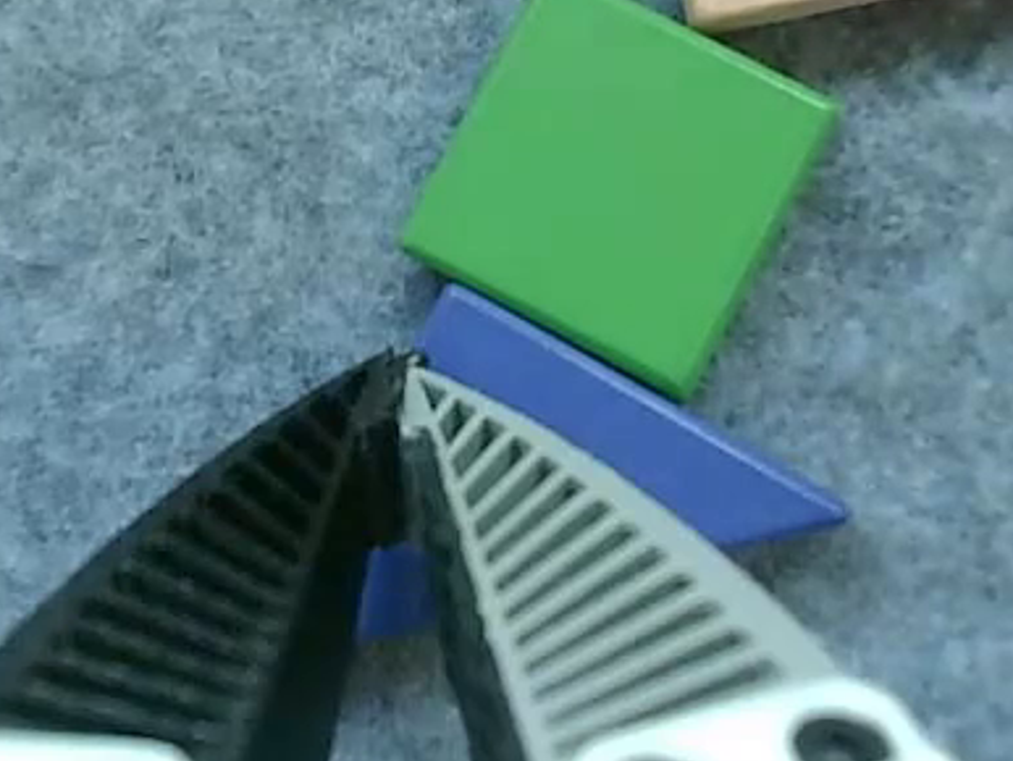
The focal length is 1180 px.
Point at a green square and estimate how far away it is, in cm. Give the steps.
Pixel: (615, 182)
Edge pixels: (541, 323), (694, 33)
Size in pixels = √((694 − 541)² + (323 − 33)²) = 328 px
Actual size ≈ 3.5 cm
Depth = focal length × actual size ÷ size in pixels = 1180 × 3.5 ÷ 328 = 12.6 cm
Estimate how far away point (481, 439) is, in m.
0.114
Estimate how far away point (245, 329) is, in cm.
13.9
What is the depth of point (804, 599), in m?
0.129
